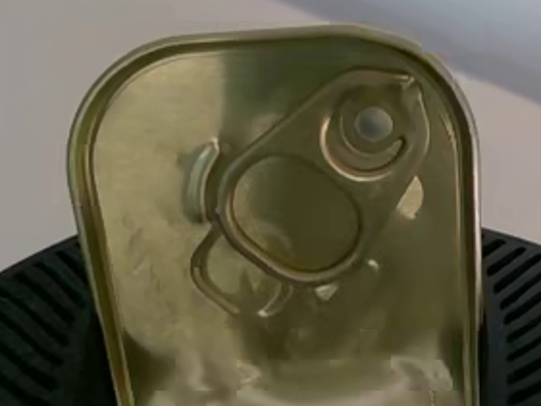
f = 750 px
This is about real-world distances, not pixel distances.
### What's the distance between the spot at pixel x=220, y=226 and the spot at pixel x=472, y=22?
44.5 cm

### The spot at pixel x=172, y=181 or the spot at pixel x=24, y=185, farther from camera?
the spot at pixel x=24, y=185

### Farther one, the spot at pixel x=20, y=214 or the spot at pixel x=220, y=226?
the spot at pixel x=20, y=214

